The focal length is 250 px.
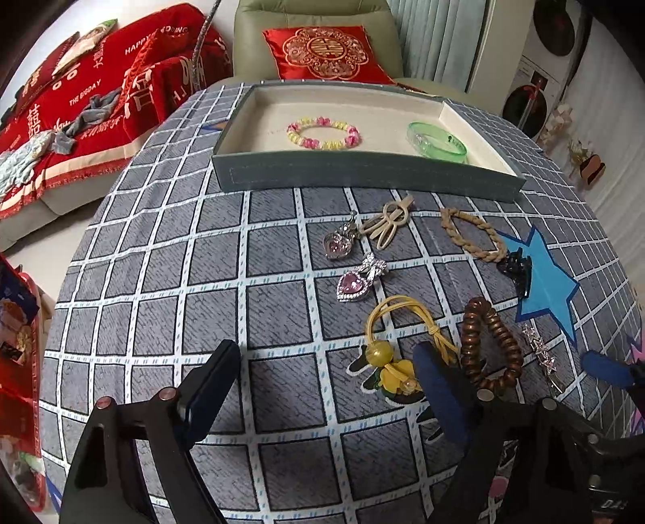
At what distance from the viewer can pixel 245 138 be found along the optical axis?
0.22 metres

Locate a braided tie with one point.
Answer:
[471, 236]

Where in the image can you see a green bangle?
(437, 139)

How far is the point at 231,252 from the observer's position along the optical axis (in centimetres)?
15.1

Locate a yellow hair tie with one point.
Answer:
(398,346)

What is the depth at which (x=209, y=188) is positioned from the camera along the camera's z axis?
0.610ft

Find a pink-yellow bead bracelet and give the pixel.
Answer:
(323, 132)

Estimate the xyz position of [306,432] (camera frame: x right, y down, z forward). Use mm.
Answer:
(-9, 74, 100)

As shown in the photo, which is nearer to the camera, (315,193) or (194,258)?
(194,258)

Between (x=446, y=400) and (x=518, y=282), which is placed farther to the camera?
(x=518, y=282)

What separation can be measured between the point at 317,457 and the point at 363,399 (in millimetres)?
37

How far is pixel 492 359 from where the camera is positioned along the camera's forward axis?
12.2cm

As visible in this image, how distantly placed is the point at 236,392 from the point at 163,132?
34.3 cm

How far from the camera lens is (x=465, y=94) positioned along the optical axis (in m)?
0.66

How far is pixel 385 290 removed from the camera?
0.14 metres

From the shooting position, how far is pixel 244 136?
22.2cm

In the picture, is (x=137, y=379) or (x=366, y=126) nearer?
(x=137, y=379)

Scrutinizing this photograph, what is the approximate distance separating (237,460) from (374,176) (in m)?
0.21

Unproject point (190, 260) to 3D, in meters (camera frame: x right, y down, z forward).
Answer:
(-0.089, -0.010, 0.148)

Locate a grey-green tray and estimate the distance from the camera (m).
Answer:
[362,175], 0.180 m

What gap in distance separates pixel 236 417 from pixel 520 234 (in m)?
0.27

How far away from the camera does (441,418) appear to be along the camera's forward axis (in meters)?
0.07

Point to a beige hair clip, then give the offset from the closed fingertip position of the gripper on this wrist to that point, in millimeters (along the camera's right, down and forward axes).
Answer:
(388, 224), offset (44, -70, 36)
